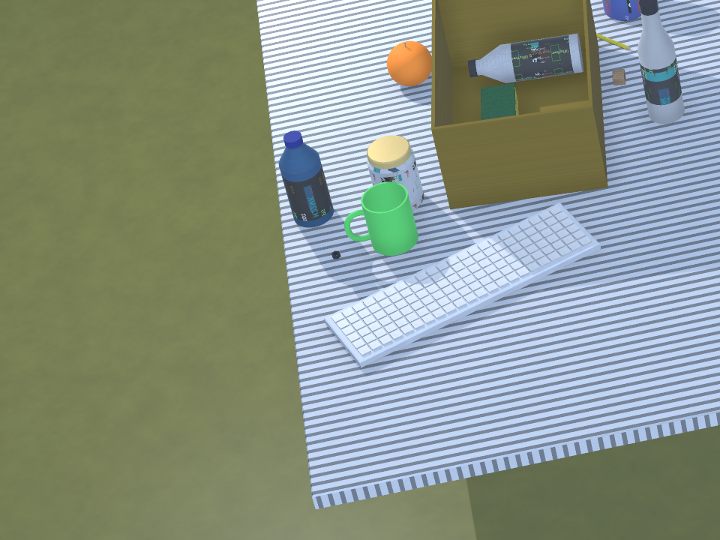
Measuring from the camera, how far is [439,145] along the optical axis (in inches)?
183.77

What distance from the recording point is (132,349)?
18.817ft

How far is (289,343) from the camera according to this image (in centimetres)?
565.4

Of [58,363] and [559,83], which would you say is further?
[58,363]

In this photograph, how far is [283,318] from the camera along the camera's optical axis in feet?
18.75

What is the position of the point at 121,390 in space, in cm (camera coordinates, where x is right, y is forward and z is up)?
(-46.4, 565.1, -23.4)

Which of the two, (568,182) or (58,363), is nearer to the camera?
(568,182)

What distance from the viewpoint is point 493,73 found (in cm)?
494.2

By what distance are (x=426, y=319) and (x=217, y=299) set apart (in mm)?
1312

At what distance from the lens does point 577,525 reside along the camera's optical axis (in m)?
5.14

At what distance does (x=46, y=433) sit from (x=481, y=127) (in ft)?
4.46

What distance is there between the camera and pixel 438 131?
4.65 m

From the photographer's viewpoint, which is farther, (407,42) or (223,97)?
(223,97)

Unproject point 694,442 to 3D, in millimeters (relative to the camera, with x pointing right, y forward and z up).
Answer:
(603, 5237, -311)

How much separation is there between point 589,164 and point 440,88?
0.965 feet

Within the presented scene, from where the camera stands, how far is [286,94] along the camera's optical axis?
507.6cm

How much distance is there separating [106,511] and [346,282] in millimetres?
964
